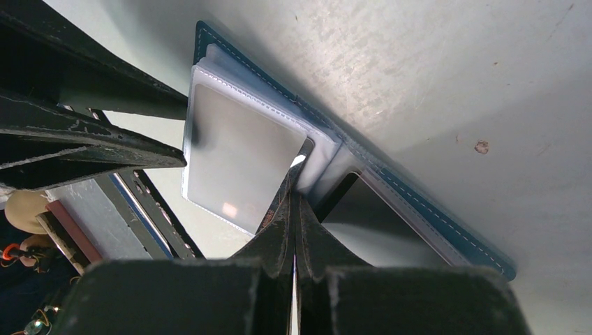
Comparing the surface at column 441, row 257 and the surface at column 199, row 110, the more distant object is the surface at column 199, row 110.
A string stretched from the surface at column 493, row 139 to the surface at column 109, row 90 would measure 6.1 in.
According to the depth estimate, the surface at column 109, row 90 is 5.4 in from the camera.
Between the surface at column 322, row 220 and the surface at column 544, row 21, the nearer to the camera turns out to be the surface at column 544, row 21.
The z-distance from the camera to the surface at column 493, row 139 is 3.4 in.
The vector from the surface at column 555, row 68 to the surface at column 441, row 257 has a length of 2.7 in.
